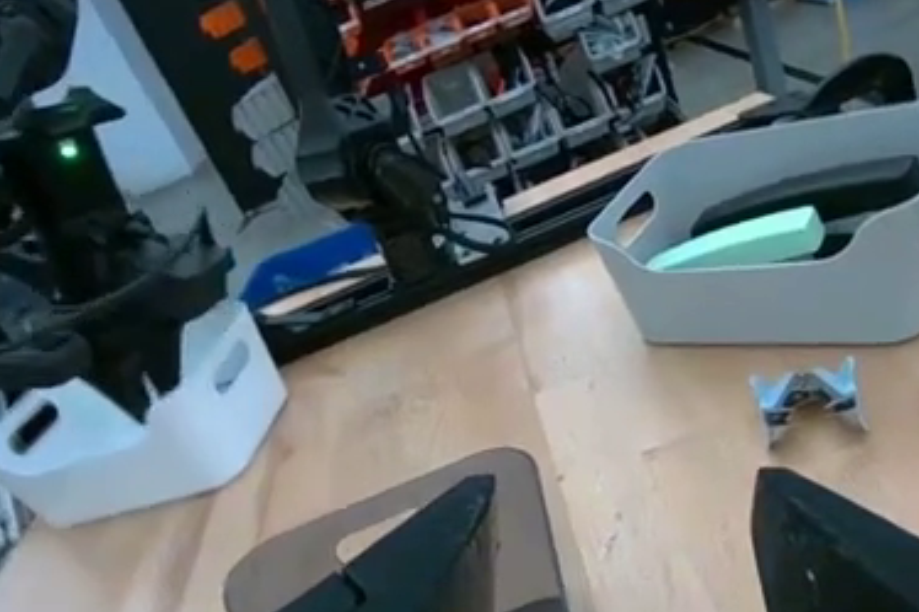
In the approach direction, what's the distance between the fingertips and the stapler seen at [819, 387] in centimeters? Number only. 26.5
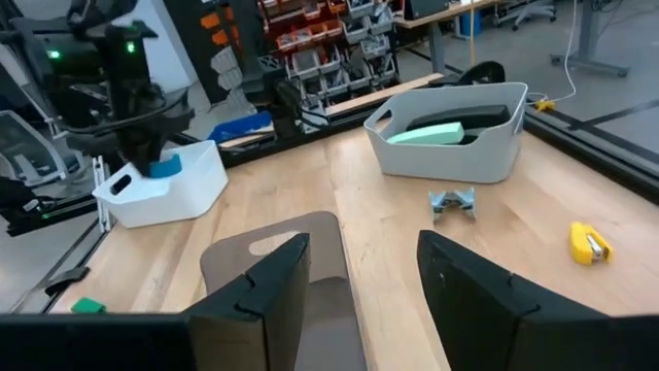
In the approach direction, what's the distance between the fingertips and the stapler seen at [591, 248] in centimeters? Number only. 15.3
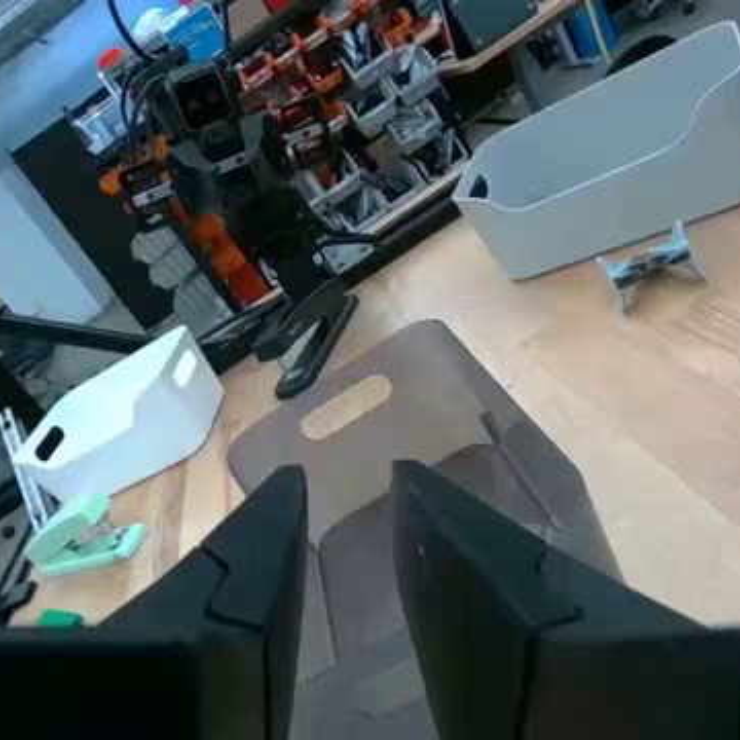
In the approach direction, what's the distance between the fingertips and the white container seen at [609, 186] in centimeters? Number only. 35.9
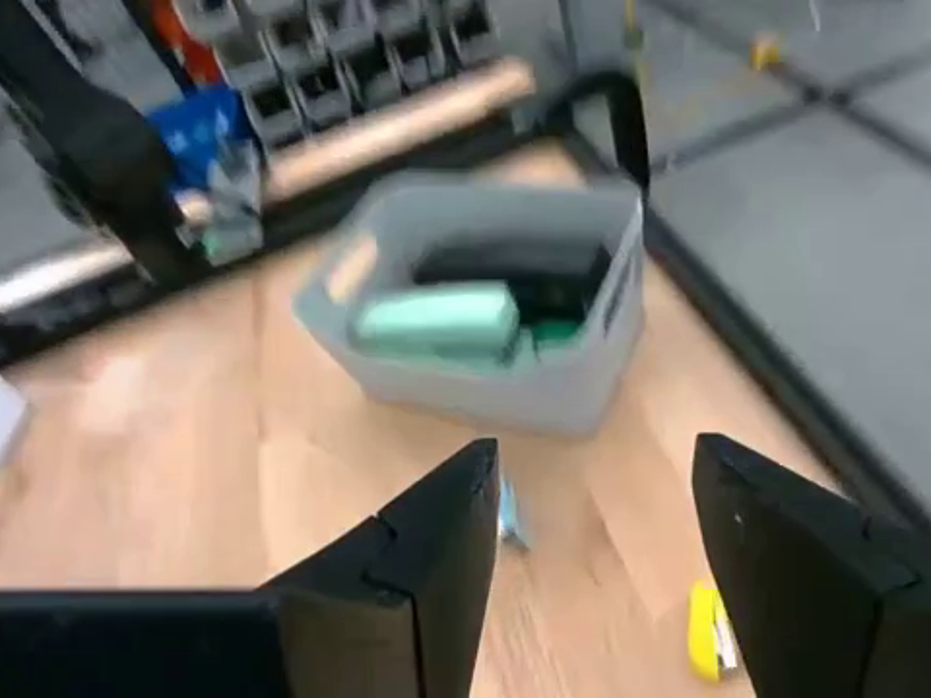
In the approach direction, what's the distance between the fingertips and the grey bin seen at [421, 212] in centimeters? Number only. 35.3
